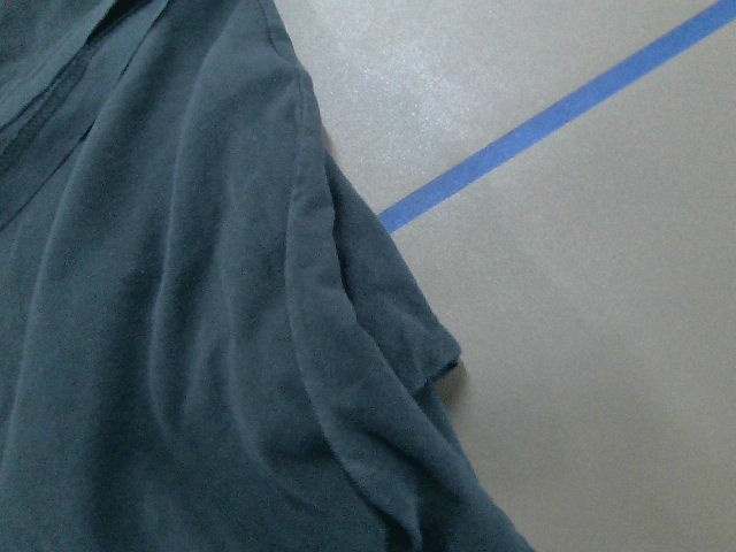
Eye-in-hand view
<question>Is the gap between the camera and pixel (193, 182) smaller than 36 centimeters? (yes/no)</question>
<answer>yes</answer>
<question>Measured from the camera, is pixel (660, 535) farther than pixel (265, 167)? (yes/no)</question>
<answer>no</answer>
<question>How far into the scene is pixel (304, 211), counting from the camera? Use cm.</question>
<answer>19.7 centimeters</answer>
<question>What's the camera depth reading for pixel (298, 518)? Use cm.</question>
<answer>18.3 centimeters</answer>
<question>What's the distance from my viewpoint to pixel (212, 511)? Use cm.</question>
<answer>19.2 centimeters</answer>
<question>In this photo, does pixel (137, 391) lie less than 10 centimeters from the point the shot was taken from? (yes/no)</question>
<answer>no</answer>
